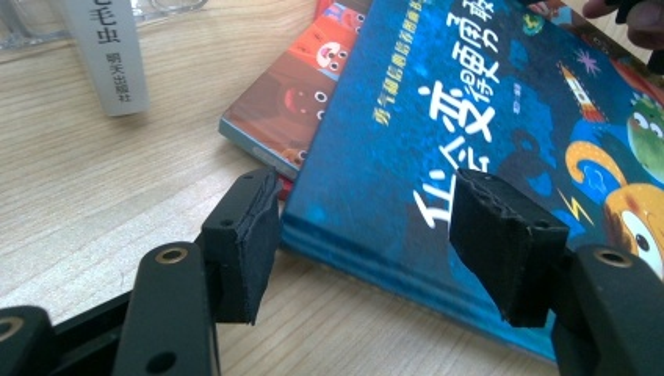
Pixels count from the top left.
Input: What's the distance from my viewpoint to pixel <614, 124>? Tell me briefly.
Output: The depth of pixel <614, 124> is 20.2 cm.
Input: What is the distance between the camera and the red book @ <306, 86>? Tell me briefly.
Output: Looking through the camera, the red book @ <306, 86> is about 14.7 cm away.
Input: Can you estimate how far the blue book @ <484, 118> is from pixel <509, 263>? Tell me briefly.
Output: distance from pixel <509, 263> to the blue book @ <484, 118> is roughly 10.9 cm
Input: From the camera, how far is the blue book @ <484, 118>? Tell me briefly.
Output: The blue book @ <484, 118> is at a depth of 16.4 cm.
